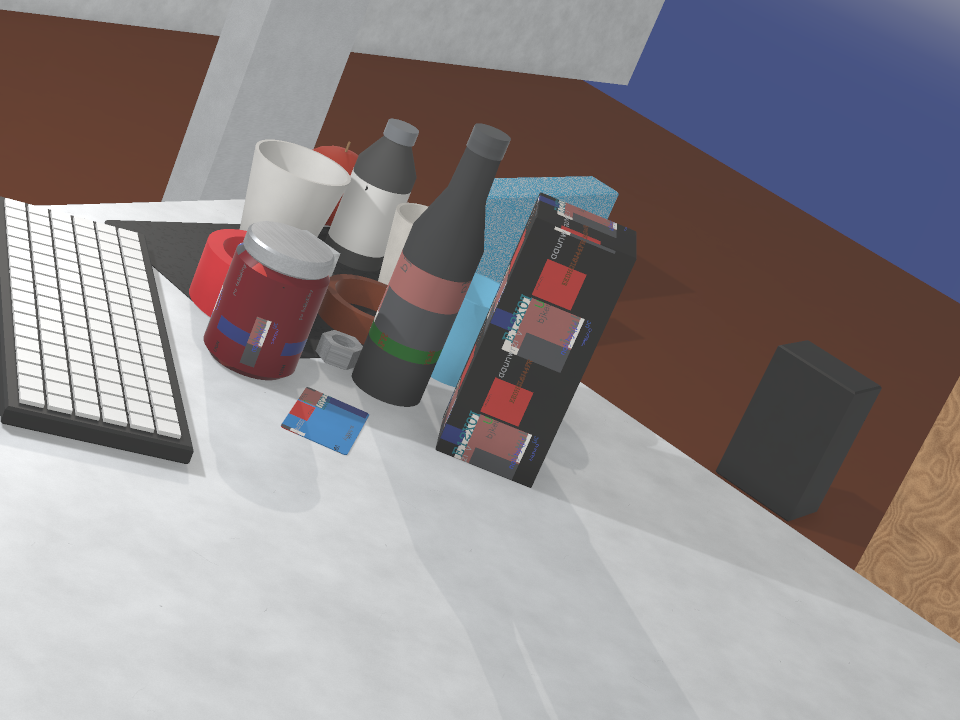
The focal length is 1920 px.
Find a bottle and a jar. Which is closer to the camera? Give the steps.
Bottle: pixel (374, 198), depth ≈ 174.4 cm
Jar: pixel (269, 301), depth ≈ 144.4 cm
Depths: 144.4 < 174.4
Answer: jar
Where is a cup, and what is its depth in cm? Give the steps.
Location: (290, 190)
Edge pixels: (249, 182), (338, 200)
Apparent size = √((338 − 249)² + (200 − 182)²) = 91 px
Physical size ≈ 8.0 cm
Distance = focal length × physical size / apparent size = 1920 × 8.0 / 91 = 168.8 cm
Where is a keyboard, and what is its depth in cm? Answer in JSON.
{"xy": [85, 335], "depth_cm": 139.0}
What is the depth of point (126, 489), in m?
1.25
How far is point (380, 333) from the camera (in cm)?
152.2
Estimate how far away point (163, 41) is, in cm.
520.6
